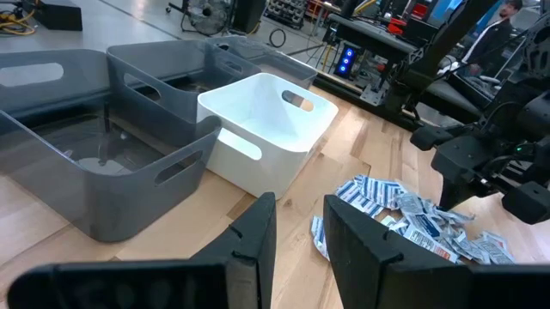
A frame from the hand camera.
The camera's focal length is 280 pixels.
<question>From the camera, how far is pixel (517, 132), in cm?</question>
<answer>33.8 cm</answer>
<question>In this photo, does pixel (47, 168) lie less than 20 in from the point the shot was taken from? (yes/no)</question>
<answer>Yes</answer>
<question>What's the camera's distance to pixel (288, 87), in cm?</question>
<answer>44.8 cm</answer>
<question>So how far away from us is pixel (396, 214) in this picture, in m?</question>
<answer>0.393 m</answer>
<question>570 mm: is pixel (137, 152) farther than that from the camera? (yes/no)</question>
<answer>No</answer>
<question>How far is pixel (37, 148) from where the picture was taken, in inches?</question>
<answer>7.9 in</answer>
